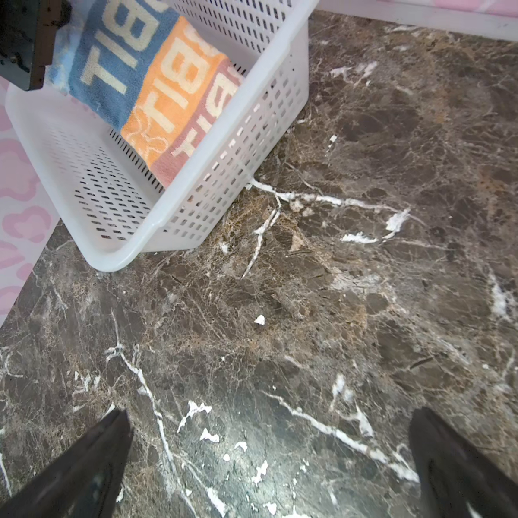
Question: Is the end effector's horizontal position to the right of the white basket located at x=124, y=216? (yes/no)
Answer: yes

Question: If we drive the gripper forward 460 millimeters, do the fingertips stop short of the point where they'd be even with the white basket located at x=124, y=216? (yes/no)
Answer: no

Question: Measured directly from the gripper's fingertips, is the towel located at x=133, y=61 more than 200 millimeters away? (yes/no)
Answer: yes

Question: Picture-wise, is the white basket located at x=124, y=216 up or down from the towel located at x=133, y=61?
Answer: down

